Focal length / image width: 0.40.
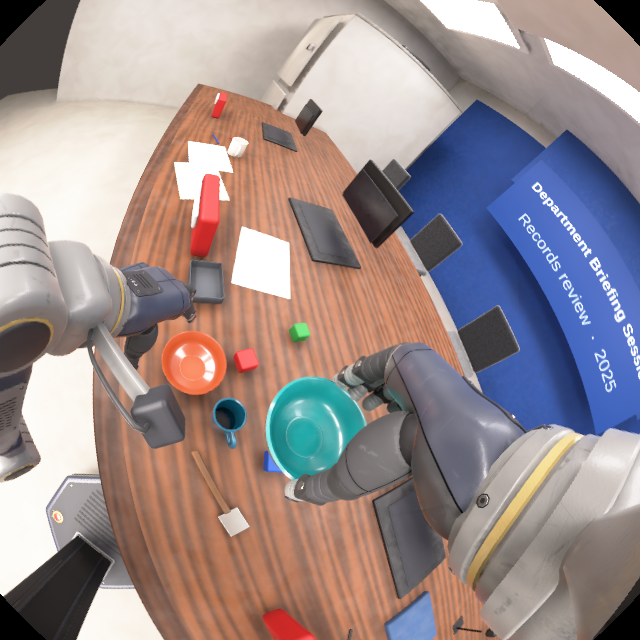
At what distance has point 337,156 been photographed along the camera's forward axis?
80.68 inches

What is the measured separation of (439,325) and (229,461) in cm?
128.4

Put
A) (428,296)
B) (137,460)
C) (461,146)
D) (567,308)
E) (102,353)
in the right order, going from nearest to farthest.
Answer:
(102,353) → (137,460) → (428,296) → (567,308) → (461,146)

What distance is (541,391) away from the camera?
2257 mm

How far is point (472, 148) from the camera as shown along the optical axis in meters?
2.926

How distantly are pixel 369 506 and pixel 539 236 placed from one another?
126.02 inches

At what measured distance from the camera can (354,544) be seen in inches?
19.77

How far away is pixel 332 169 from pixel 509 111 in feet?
12.358

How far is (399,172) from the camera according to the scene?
260.3 cm

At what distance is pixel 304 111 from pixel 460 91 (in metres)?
4.178

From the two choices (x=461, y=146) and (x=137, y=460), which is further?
(x=461, y=146)

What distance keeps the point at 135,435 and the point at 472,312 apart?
3802 mm

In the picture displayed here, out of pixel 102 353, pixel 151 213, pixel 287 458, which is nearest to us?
pixel 102 353

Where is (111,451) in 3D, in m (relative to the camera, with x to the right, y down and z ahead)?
(-0.430, 0.271, 0.347)

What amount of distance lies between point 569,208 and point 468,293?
192.0 centimetres

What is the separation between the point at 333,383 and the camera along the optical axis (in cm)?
20.6

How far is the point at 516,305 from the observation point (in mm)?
2632

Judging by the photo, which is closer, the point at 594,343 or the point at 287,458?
the point at 287,458

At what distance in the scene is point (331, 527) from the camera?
0.507 metres

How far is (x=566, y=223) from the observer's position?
5.718 ft

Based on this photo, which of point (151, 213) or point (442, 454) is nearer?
point (442, 454)

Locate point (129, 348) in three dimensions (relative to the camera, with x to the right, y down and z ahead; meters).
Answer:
(-0.183, 0.027, 0.195)

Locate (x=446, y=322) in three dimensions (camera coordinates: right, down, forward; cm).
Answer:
(177.6, 3.5, 326.2)
